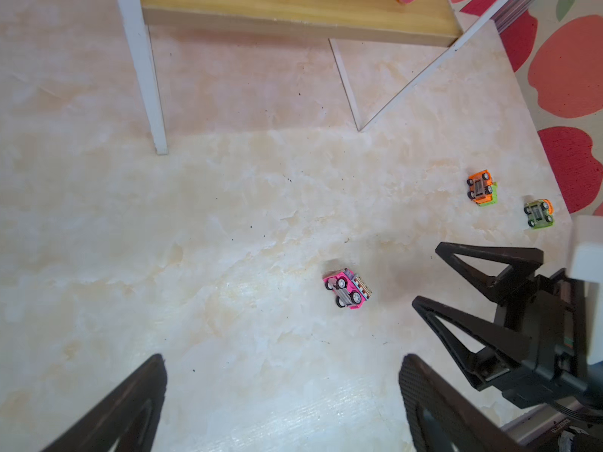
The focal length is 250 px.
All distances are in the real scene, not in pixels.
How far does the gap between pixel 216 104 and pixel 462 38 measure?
0.896ft

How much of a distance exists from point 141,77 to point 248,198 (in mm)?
155

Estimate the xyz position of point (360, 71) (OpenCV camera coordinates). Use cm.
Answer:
(9.7, -24.3, 42.6)

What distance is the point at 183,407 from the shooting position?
0.235 meters

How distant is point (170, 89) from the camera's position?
0.300 m

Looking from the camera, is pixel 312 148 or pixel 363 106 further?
pixel 363 106

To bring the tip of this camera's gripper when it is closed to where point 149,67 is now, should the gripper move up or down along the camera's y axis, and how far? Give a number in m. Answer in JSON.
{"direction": "up", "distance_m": 0.155}

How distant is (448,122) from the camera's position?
47.7 cm

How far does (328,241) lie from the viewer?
33.2cm

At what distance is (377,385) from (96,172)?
15.24 inches

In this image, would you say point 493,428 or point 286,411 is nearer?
point 493,428

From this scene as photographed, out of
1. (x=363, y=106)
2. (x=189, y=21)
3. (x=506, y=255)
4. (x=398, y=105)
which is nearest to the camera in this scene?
(x=189, y=21)

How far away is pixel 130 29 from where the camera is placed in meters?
0.146

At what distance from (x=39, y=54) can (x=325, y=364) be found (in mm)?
453

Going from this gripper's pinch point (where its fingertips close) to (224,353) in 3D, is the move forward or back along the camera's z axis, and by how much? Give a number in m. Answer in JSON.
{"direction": "forward", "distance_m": 0.162}

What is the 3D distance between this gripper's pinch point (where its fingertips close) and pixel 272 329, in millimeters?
196

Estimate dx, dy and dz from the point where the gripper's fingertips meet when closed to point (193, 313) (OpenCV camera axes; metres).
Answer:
(-0.106, 0.035, 0.160)

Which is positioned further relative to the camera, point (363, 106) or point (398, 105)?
point (398, 105)

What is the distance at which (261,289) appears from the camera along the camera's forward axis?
0.286 metres

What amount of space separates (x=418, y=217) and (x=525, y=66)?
54.4 cm

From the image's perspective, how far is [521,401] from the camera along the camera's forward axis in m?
0.196

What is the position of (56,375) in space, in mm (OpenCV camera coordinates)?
(-211, 121, 206)

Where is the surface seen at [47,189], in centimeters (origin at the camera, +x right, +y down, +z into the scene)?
(-25.0, -3.4, 23.2)

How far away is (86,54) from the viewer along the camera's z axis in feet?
0.896

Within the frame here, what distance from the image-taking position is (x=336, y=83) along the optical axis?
1.316 feet

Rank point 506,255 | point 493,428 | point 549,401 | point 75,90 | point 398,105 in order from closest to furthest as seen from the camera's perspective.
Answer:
point 493,428, point 549,401, point 506,255, point 75,90, point 398,105

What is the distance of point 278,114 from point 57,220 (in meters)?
0.275
